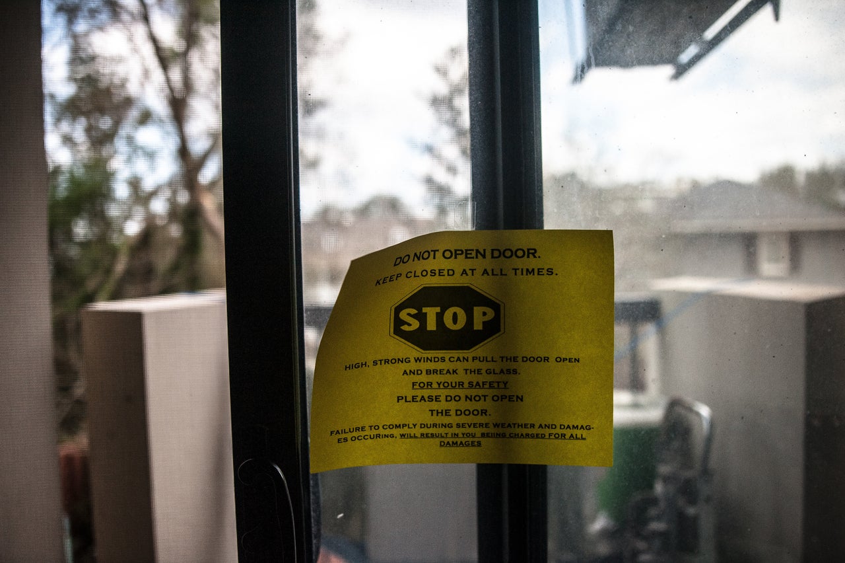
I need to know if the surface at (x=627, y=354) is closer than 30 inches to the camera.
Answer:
Yes.
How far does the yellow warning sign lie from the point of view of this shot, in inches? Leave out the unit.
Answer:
21.6
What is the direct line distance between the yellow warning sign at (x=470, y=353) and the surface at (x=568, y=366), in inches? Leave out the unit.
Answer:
3.5
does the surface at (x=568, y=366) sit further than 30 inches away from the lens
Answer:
No.
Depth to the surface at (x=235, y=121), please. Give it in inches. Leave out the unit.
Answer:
22.0
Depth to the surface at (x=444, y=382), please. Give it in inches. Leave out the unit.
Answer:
21.6
